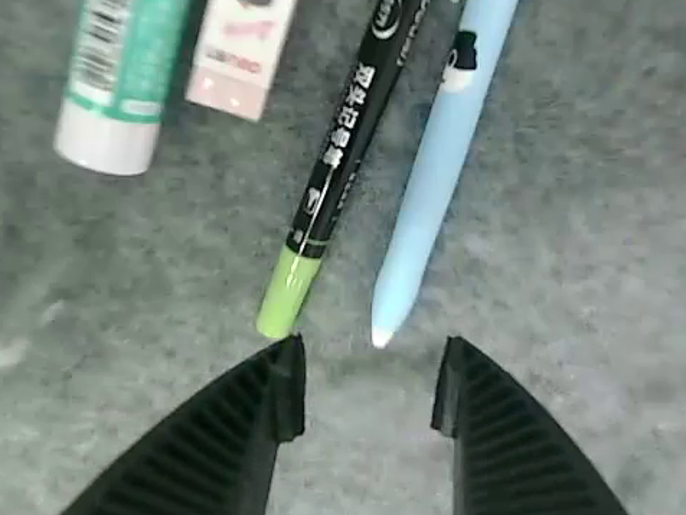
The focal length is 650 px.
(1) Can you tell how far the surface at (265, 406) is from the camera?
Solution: 11.6cm
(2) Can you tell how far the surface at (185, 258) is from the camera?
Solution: 17.0cm
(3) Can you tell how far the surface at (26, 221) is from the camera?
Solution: 16.4cm
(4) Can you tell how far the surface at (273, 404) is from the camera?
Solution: 12.0cm
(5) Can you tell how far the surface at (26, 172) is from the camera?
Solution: 15.9cm
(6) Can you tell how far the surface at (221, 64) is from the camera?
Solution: 13.6cm
